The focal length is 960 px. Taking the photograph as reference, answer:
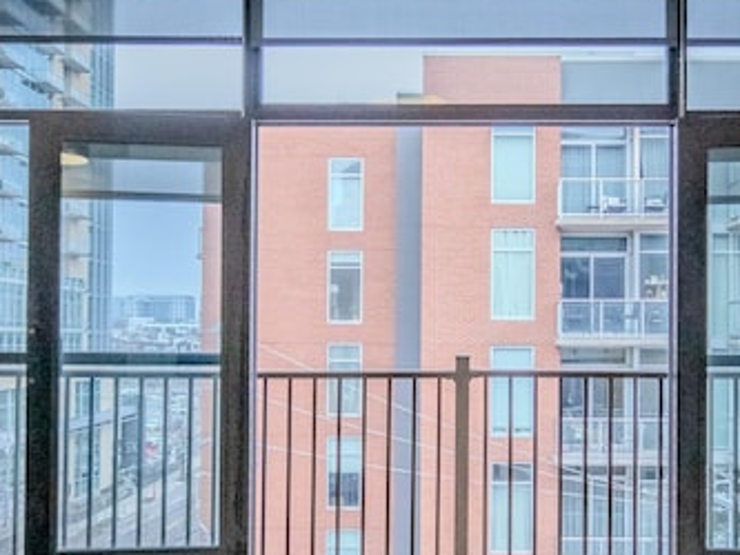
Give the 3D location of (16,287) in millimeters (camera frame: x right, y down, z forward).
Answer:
(-1472, 46, 4185)

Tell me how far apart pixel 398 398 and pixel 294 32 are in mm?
2018

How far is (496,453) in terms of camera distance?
501 cm

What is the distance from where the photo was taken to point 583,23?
12.7 ft

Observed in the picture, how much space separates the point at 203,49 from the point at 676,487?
103 inches

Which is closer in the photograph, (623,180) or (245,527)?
(245,527)

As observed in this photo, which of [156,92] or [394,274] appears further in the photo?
[394,274]

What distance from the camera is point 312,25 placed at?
400cm

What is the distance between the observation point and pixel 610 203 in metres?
5.34

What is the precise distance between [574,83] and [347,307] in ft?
6.75

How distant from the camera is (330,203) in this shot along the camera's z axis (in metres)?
5.61

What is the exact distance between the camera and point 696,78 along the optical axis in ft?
12.6

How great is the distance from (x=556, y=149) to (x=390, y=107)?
1.77 metres

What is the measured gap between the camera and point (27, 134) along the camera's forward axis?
4.10 m

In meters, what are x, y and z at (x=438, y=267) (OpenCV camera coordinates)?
(0.41, -0.06, 5.64)

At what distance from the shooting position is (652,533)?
4658mm

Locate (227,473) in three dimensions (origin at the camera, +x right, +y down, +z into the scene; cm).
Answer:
(-56, 78, 386)

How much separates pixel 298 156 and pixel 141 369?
1920 millimetres

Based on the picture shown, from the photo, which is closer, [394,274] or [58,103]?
[58,103]

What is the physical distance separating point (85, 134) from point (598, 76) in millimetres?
2088

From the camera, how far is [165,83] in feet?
13.4
